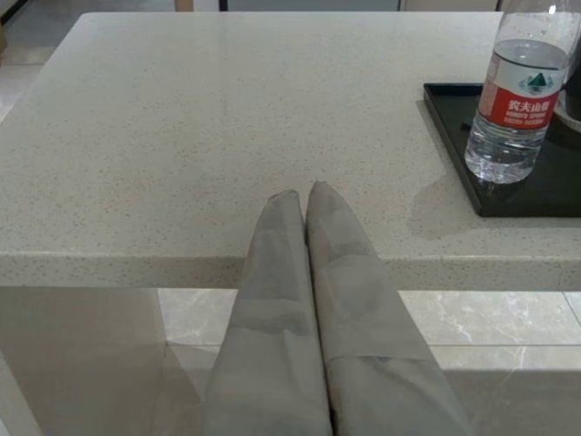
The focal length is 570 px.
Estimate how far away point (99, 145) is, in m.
0.608
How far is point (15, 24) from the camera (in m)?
3.512
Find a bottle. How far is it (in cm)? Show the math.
Position in the image: (542, 19)
Edge pixels: (495, 45), (566, 68)
Apparent span = √((566 - 495)² + (68 - 45)²) = 75 px
Actual span ≈ 6.0 cm
Distance from the camera = focal length × actual span / apparent span = 570 × 6.0 / 75 = 45.6 cm
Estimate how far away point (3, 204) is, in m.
0.524
